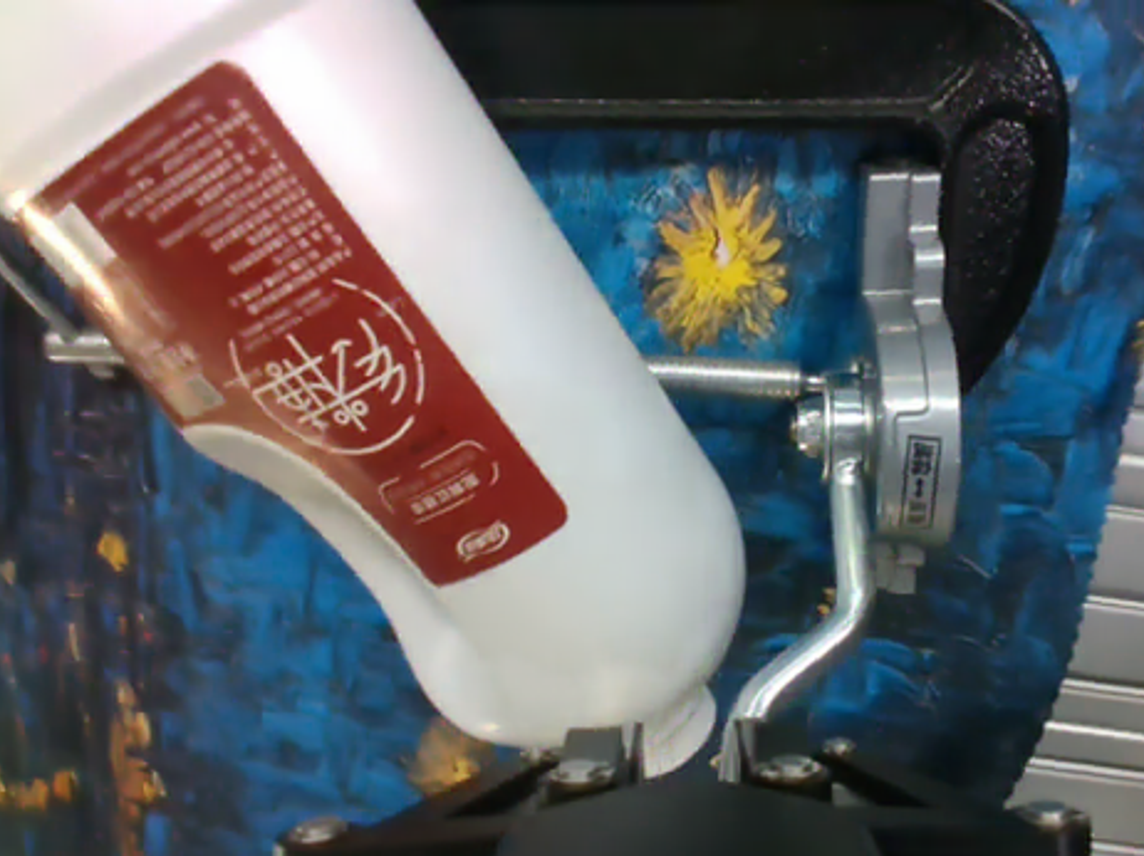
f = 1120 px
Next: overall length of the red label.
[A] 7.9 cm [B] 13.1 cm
B
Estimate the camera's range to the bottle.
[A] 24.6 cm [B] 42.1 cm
A
